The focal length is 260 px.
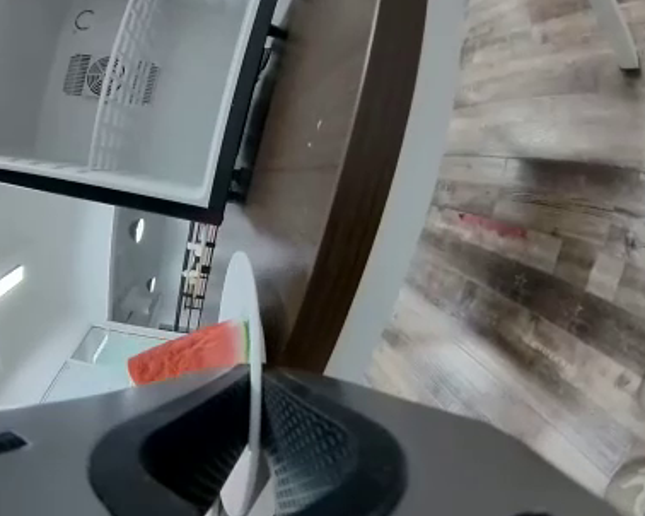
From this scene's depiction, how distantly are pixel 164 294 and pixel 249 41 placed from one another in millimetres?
5017

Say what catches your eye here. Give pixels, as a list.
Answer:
- red melon slice [185, 357]
- wire shelf [133, 31]

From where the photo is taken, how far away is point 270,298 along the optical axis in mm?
147

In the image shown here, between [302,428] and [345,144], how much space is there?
10.1 centimetres

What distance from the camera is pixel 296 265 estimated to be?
0.120 meters

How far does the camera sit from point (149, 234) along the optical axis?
12.583 ft

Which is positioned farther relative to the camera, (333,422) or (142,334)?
(142,334)

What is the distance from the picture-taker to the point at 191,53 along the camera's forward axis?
373 millimetres

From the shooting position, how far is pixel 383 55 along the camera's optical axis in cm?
8.6

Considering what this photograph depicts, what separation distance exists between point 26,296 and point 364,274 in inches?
182.19

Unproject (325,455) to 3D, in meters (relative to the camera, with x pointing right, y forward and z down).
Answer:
(0.003, 0.071, 0.061)

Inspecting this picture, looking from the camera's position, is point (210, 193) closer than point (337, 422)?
No

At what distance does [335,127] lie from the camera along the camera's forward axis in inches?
4.06

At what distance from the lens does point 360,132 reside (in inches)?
3.62

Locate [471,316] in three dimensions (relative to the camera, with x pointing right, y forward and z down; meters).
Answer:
(0.480, 0.801, 0.187)

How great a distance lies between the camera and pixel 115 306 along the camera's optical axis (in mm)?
3495

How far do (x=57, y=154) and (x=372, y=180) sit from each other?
2.010 feet

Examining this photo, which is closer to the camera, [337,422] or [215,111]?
[337,422]
